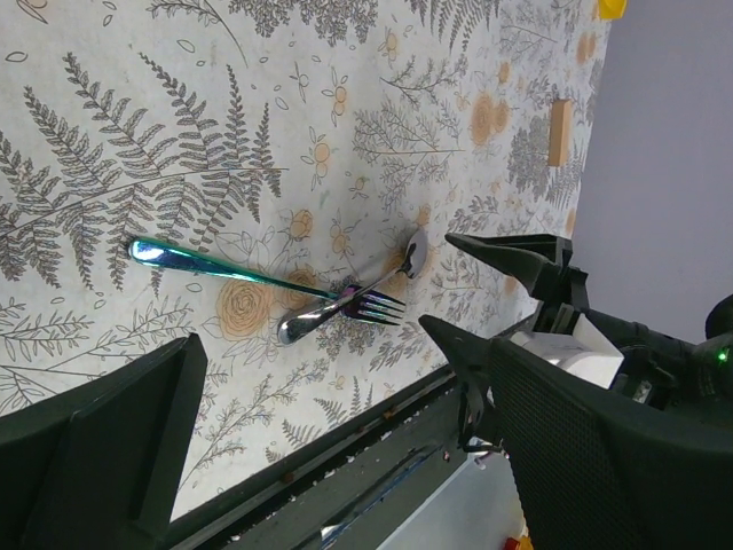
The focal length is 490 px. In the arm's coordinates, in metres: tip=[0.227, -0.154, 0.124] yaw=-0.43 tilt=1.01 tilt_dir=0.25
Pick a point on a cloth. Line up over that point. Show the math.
Cloth: pixel (267, 132)
Spot straight below the gripper: (141, 271)
Error right in the image ≈ 0.077 m
Error up in the image ≈ 0.058 m
Image right, in the arm's axes = (cos(yaw), sin(yaw)) = (cos(-0.43), sin(-0.43)) = (0.909, -0.417)
Image up, in the arm's axes = (-sin(yaw), cos(yaw)) = (0.417, 0.909)
Move = error right × image right + error up × image up = 0.077 × (0.909, -0.417) + 0.058 × (0.417, 0.909) = (0.094, 0.021) m
Target = tip + move = (0.227, -0.154) + (0.094, 0.021) = (0.321, -0.133) m
Length of the move = √(0.094² + 0.021²) = 0.096 m
Lined up before moving (within 0.02 m)? 0.096 ≥ 0.02, so no
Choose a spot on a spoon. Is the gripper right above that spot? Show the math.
Spoon: pixel (301, 321)
Spot straight below the gripper: (141, 271)
Error right in the image ≈ 0.098 m
Error up in the image ≈ -0.054 m
Image right, in the arm's axes = (cos(yaw), sin(yaw)) = (cos(-0.43), sin(-0.43)) = (0.909, -0.417)
Image up, in the arm's axes = (-sin(yaw), cos(yaw)) = (0.417, 0.909)
Move = error right × image right + error up × image up = 0.098 × (0.909, -0.417) + (-0.054) × (0.417, 0.909) = (0.067, -0.090) m
Target = tip + move = (0.227, -0.154) + (0.067, -0.090) = (0.294, -0.244) m
Length of the move = √(0.067² + (-0.090)²) = 0.112 m
Lined up (within 0.02 m)? 0.112 ≥ 0.02, so no
